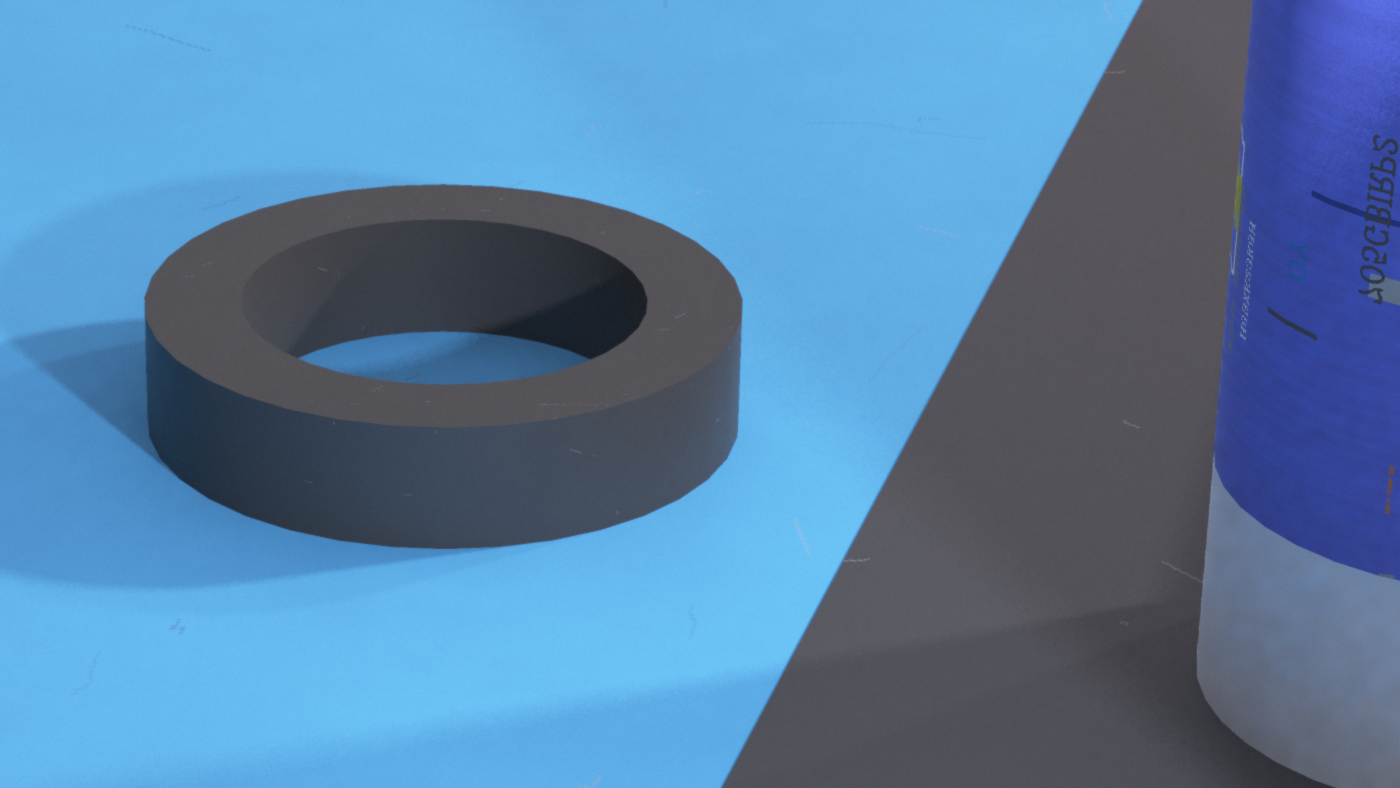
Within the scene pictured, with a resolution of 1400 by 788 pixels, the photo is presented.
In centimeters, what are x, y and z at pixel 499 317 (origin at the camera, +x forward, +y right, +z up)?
(87.6, -3.9, 1.5)

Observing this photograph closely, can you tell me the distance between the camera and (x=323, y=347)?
34.25 inches

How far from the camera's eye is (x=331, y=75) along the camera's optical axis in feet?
3.292

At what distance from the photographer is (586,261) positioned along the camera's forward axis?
861mm

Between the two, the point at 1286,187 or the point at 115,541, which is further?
the point at 115,541

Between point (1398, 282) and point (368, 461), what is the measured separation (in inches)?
7.75

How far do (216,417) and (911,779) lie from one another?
6.09 inches

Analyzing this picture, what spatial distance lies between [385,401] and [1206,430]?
0.161 metres

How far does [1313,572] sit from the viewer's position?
2.345 ft

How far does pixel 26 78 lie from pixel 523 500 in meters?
0.252

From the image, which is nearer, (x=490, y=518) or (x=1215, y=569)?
(x=1215, y=569)

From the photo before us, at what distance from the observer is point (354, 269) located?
2.846 feet

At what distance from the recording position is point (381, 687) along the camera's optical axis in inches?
29.44

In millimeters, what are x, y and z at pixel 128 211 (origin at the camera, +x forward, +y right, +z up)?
(929, -119, 38)

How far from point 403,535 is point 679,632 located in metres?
0.057

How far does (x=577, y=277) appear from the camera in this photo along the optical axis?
86.4cm

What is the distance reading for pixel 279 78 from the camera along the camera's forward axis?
1.001m

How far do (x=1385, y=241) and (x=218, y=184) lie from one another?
0.332m

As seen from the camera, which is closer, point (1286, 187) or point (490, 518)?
point (1286, 187)

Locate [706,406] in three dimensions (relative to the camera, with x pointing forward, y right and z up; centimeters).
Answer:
(81.5, 0.1, -0.2)

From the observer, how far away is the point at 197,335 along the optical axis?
816 millimetres
